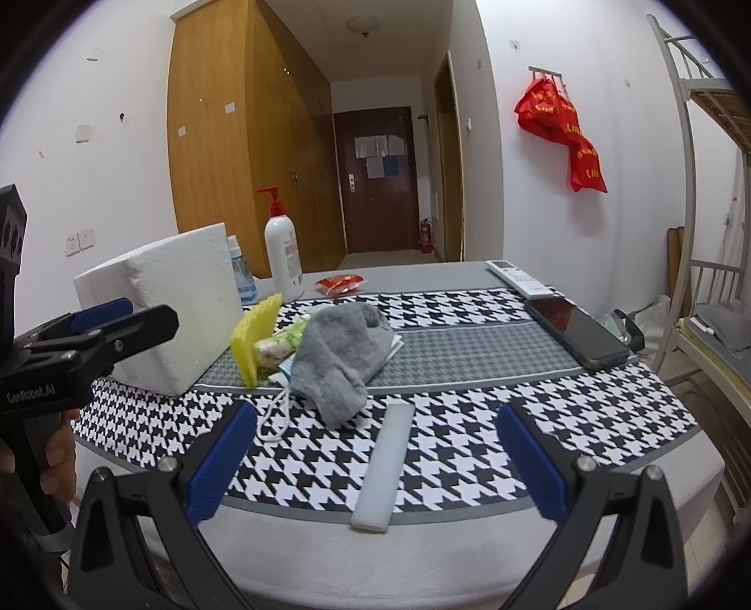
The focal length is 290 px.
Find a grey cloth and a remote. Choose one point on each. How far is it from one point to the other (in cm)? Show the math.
Grey cloth: pixel (345, 344), depth ~ 27.0 cm
Remote: pixel (522, 282), depth ~ 42.6 cm
Difference across the image ~ 28.1 cm
Depth difference = 42.6 - 27.0 = 15.6 cm
Distance = sqrt(difference across the image**2 + depth difference**2) = sqrt(28.1**2 + 15.6**2) = 32.1 cm
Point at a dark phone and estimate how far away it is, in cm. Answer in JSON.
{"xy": [585, 339], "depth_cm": 26.8}
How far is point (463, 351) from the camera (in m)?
0.301
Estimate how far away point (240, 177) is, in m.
1.296
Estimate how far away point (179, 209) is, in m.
1.369
